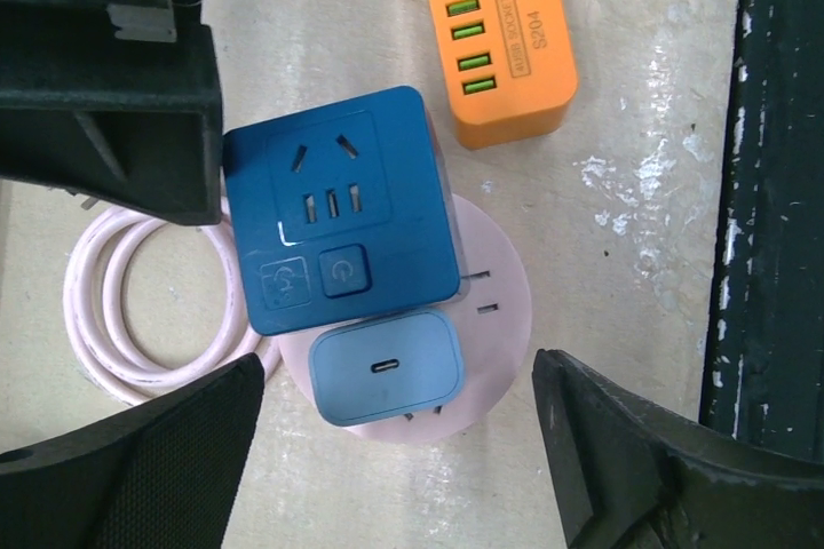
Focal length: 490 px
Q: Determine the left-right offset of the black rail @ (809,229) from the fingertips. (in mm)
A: Probably 160 mm right.
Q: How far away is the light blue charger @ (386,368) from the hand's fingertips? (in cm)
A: approx 1.6 cm
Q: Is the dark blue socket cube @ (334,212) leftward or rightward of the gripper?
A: The answer is left.
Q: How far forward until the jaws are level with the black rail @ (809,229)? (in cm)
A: Roughly 6.4 cm ahead of the tips.
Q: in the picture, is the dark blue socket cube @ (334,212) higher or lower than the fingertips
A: In the picture, the dark blue socket cube @ (334,212) appears higher than the fingertips.
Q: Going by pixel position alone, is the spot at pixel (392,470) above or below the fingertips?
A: In the 2D image, the spot at pixel (392,470) is below the fingertips.
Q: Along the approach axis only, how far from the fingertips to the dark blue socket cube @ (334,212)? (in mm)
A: The dark blue socket cube @ (334,212): 18 mm.
